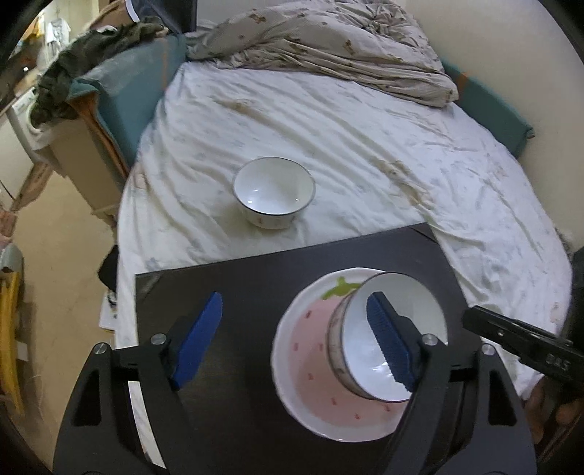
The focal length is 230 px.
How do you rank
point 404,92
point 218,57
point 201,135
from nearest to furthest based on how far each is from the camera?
point 201,135, point 404,92, point 218,57

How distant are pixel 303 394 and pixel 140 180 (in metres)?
0.406

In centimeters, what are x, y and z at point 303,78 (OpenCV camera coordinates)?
(3.7, -57.6, 69.0)

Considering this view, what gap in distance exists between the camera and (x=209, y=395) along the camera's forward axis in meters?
0.193

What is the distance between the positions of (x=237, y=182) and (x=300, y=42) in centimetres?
82.5

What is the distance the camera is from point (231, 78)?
0.656 m

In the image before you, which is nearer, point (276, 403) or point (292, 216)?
point (276, 403)

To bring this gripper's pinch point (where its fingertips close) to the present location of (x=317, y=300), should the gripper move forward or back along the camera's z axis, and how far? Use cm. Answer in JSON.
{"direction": "forward", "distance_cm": 10.7}

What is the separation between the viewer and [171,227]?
301 mm

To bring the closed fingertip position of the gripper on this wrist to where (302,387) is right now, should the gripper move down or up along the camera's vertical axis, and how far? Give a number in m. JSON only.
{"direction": "down", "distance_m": 0.117}

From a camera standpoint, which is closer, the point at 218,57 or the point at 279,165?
the point at 279,165

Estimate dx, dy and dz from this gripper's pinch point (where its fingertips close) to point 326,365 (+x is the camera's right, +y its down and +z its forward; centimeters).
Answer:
(3.5, 10.6, 7.9)

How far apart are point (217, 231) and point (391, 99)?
78.2 cm

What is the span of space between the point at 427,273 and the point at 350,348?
244 mm

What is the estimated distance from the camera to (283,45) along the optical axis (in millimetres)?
692

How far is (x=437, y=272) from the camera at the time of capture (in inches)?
12.37

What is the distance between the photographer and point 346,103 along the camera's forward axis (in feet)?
1.873

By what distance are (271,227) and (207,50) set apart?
1026mm

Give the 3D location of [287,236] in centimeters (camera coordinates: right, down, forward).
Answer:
(-0.8, 0.3, 32.3)

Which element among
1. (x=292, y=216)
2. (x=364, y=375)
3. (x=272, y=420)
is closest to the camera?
(x=364, y=375)

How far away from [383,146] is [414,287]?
0.384m

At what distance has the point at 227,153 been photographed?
0.397 m

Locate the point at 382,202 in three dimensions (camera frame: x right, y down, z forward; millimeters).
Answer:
(161, -57, 383)

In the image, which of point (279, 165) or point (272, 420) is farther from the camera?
point (279, 165)

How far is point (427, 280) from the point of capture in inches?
11.99

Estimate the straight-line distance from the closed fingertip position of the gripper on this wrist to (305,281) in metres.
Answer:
0.159

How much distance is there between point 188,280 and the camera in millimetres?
266
